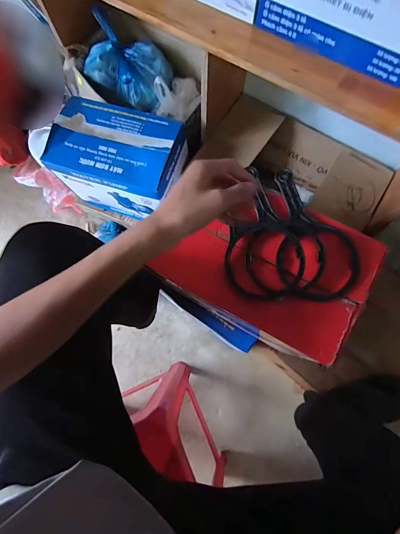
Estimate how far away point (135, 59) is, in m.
0.78
